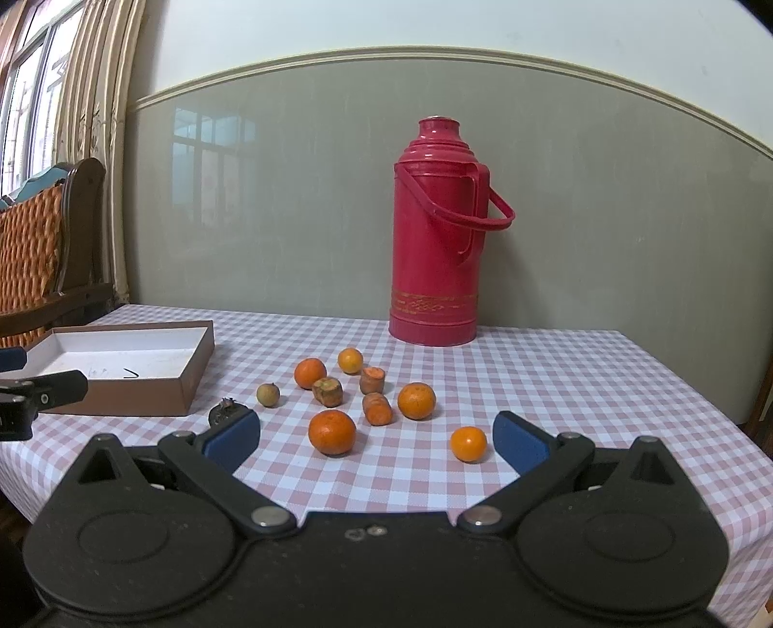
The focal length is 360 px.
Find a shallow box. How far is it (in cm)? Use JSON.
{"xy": [143, 369], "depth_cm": 43.9}
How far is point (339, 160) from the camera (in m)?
0.660
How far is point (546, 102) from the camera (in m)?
0.560
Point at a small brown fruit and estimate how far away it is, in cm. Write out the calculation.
Pixel: (328, 391)
Edges: (313, 392), (342, 392)
Apparent span = 342 - 313 = 29 px
Actual span ≈ 3.3 cm
Depth = focal length · actual span / apparent span = 360 · 3.3 / 29 = 41.0 cm
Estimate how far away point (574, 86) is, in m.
0.536
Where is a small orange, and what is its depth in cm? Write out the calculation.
Pixel: (417, 400)
Edges: (397, 401), (436, 401)
Apparent span = 436 - 397 = 39 px
Actual span ≈ 3.9 cm
Depth = focal length · actual span / apparent span = 360 · 3.9 / 39 = 36.0 cm
